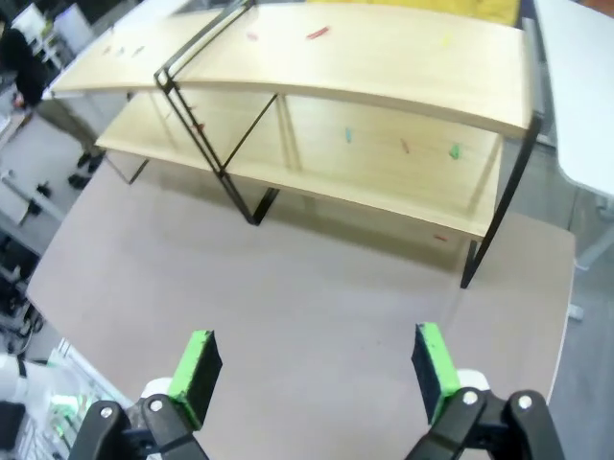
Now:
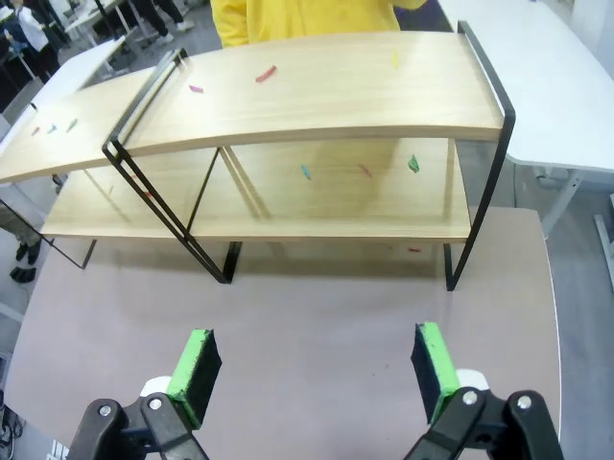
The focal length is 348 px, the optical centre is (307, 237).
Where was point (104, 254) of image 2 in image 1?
[152, 174]
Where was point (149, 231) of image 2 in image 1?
[192, 160]
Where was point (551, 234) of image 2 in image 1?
[592, 266]
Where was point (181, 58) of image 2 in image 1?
[250, 5]
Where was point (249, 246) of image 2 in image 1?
[284, 195]
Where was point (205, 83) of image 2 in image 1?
[262, 32]
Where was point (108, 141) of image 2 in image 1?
[161, 70]
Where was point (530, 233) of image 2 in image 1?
[560, 255]
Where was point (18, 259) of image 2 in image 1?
[79, 166]
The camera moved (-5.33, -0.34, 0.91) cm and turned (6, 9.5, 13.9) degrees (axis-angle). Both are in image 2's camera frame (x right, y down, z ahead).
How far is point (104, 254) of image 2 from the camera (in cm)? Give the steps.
In image 1: (152, 174)
Lens distortion: too large to triangulate
Depth ≈ 73.0 cm
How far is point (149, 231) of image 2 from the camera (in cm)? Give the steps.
In image 1: (192, 160)
Lens distortion: too large to triangulate
Depth ≈ 52.0 cm
